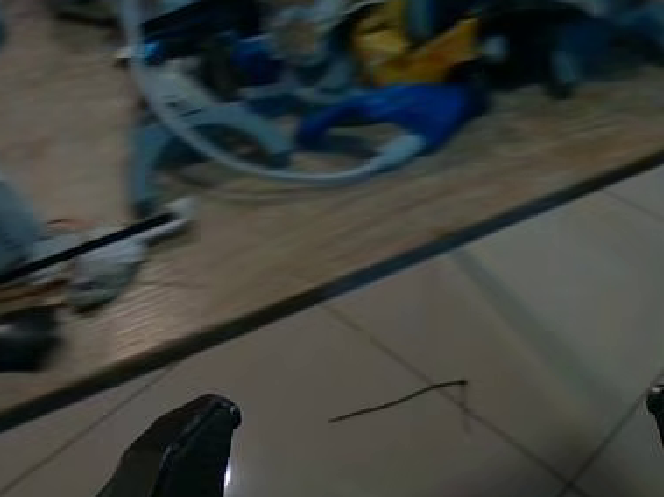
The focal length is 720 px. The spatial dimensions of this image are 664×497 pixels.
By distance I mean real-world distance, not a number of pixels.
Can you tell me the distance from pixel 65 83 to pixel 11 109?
0.095ft

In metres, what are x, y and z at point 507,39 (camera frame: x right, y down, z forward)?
(0.075, -0.088, 0.311)

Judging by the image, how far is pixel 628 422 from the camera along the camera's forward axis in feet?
3.407

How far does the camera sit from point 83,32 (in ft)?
1.356

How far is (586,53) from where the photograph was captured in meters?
0.317

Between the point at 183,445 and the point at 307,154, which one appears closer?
the point at 183,445

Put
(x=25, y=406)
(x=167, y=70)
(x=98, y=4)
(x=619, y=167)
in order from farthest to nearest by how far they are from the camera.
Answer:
(x=98, y=4)
(x=167, y=70)
(x=619, y=167)
(x=25, y=406)

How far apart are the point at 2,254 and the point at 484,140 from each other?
0.635 feet

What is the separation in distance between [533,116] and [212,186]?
0.458 ft

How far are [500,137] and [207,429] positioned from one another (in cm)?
23.9

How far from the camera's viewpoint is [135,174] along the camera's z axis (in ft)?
0.989

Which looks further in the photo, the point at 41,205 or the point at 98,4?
the point at 98,4

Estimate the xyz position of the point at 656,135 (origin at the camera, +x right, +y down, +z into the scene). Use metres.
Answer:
(0.134, -0.046, 0.296)

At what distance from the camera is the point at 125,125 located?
338mm

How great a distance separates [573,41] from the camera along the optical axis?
0.313 m

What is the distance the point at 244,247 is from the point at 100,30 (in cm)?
20.3

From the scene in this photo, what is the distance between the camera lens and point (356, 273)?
261 millimetres

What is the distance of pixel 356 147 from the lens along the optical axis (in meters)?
0.304

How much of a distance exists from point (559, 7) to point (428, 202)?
103 millimetres

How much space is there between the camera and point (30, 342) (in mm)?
252

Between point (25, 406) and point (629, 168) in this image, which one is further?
point (629, 168)

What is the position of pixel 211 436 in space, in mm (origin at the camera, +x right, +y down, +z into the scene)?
(-16, 25, 96)

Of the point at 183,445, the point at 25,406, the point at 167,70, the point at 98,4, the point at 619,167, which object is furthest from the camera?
the point at 98,4
